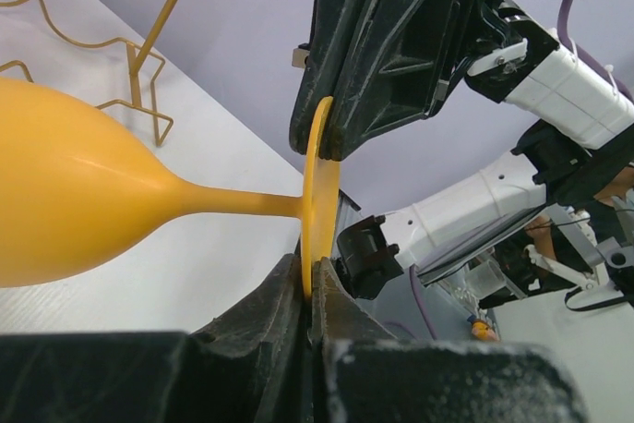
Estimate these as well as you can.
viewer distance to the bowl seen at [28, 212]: 0.118 m
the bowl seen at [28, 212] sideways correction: Left by 0.083 m
